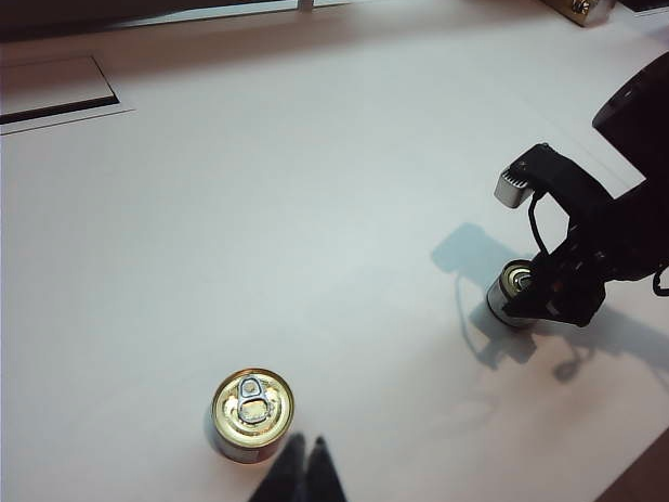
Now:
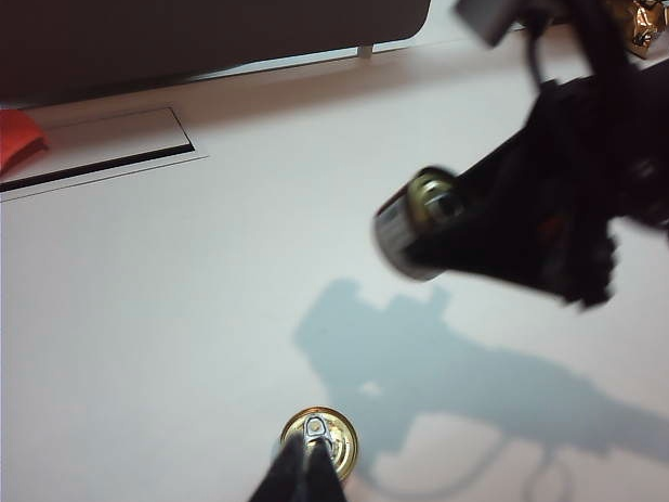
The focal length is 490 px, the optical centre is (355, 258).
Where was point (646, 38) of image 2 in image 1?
[585, 6]
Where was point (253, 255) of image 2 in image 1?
[185, 216]
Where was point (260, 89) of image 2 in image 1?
[191, 39]
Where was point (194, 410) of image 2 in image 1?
[120, 377]
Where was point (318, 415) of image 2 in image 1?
[253, 377]
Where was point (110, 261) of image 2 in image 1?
[24, 222]
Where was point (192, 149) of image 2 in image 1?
[116, 101]
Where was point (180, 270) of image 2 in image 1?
[103, 232]
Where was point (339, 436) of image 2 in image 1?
[275, 396]
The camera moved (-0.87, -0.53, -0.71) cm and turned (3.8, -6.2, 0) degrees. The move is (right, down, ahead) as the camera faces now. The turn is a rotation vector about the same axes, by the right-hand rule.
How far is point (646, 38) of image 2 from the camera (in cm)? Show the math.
Same point in image 1: (585, 6)
Lens distortion: small
Corrected for the turn = (585, 6) rotated by (-3.8, 6.2, 0) degrees = (645, 33)
Shift in y = 33 - 38 = -5 px, too small to triangulate
Depth by eye: about 89.9 cm
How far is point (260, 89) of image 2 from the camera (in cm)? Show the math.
Same point in image 1: (191, 39)
Lens distortion: small
Corrected for the turn = (191, 39) rotated by (-3.8, 6.2, 0) degrees = (252, 83)
Shift in x = 252 - 260 = -8 px, too small to triangulate
Depth by eye: about 68.2 cm
